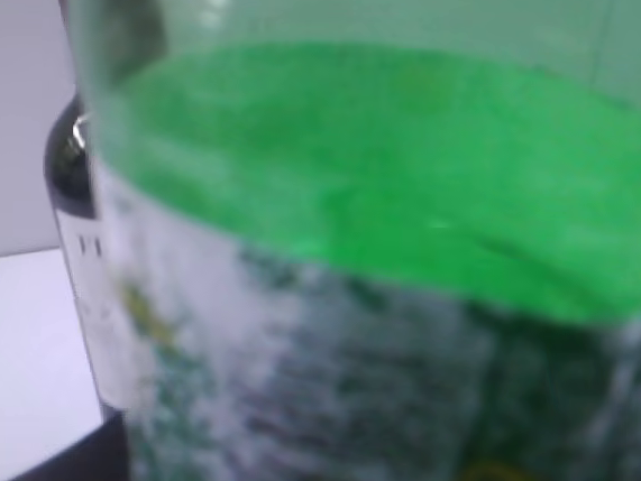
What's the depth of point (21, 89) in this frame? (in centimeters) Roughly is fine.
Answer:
Around 37 cm.
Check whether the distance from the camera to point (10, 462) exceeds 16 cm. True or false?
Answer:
True
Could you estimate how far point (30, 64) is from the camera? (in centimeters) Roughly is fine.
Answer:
Point (30, 64) sits about 36 cm away.
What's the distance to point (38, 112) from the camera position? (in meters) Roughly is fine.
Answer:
I'd estimate 0.38 m.
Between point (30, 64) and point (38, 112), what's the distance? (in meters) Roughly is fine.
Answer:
Approximately 0.03 m.
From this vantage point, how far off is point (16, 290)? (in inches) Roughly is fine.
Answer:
Roughly 14 in.
